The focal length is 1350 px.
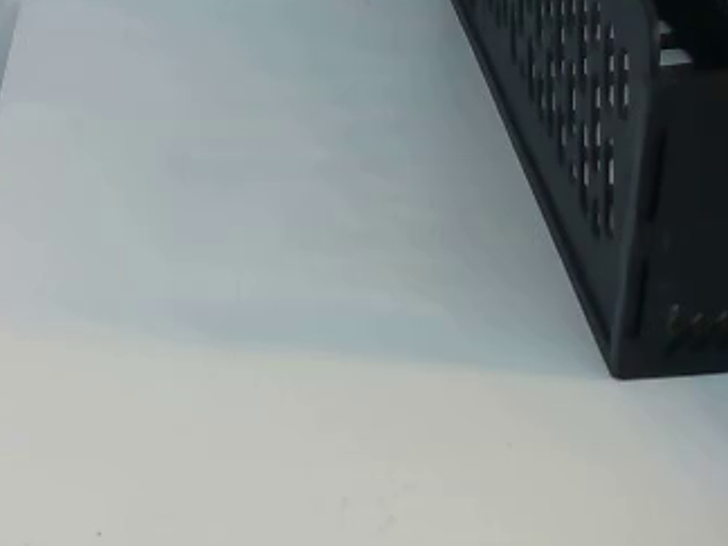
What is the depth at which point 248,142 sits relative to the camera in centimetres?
49.4

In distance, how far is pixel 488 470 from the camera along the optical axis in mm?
362

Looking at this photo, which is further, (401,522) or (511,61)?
(511,61)

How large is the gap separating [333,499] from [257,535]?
0.023m

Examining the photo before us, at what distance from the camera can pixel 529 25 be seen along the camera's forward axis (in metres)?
0.457

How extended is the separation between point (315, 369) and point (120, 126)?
15.7 centimetres

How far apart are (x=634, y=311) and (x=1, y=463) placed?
17.9cm

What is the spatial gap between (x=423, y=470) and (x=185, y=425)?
0.068 meters

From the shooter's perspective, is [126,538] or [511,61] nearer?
[126,538]

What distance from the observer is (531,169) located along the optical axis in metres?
0.468

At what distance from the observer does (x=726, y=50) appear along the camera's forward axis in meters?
0.529

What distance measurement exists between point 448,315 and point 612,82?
87 mm

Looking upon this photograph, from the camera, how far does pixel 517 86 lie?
18.88 inches

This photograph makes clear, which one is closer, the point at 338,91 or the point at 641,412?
the point at 641,412

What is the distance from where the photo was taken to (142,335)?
407 mm

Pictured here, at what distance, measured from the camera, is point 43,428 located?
374 millimetres

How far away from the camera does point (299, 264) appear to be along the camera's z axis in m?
0.435

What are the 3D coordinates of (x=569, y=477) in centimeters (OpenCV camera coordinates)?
(5.4, 5.4, 36.0)

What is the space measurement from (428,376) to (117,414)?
8.9 cm

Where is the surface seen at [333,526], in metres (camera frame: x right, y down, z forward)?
(-0.008, 0.065, 0.346)

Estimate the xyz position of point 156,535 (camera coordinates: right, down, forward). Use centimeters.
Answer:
(-5.3, 6.7, 34.2)
